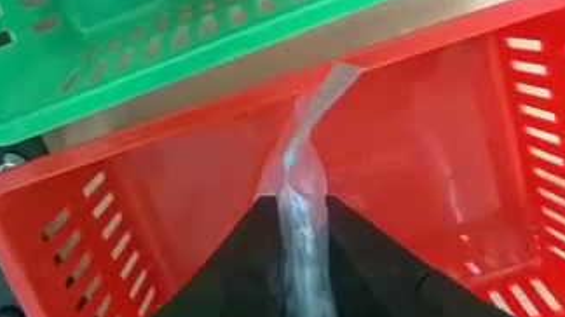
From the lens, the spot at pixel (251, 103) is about 12.0 centimeters away.
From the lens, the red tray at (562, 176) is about 16.6 centimeters away.
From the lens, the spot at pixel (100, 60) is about 13.3 centimeters away.
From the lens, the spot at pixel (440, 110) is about 17.8 centimeters away.
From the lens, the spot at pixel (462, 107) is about 17.9 centimeters away.
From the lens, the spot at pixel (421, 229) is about 19.1 centimeters away.
